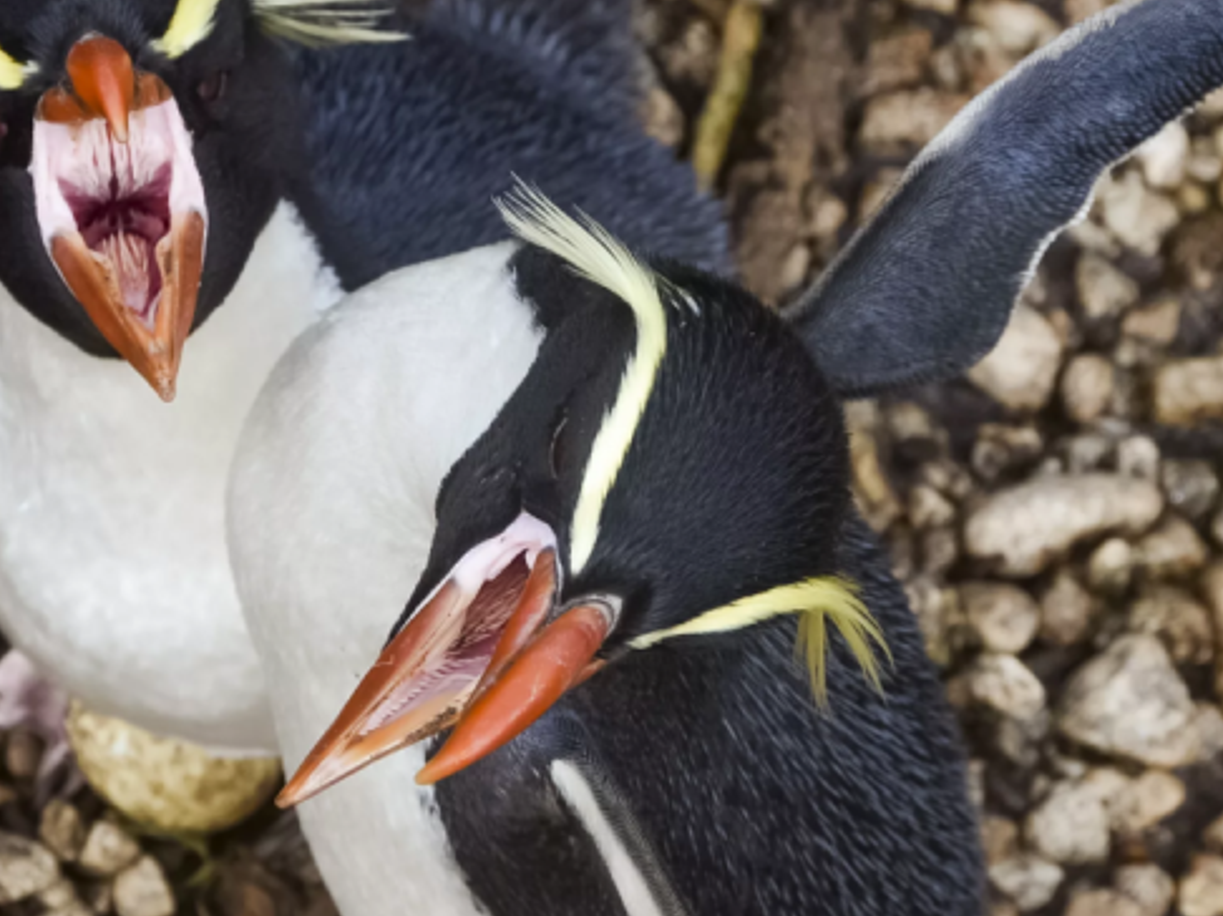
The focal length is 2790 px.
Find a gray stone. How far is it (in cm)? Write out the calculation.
Position in the image: (1058, 517)
Endpoints: (965, 542), (1158, 491)
Apparent span = √((1158 - 965)² + (542 - 491)²) = 200 px
Physical span ≈ 4.5 cm
Distance = focal length × physical span / apparent span = 2790 × 4.5 / 200 = 62.8 cm
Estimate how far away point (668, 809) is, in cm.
46.2
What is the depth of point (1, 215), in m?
0.477
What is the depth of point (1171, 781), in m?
0.612
